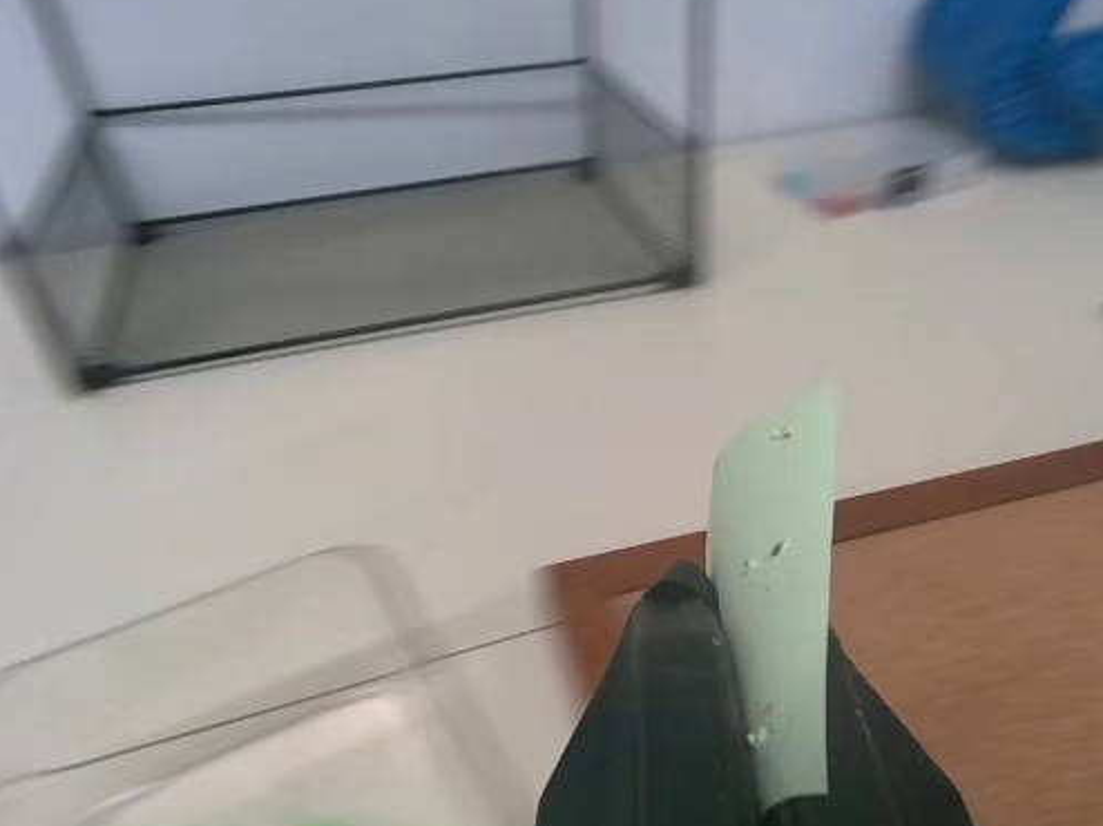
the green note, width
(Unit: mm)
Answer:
10 mm
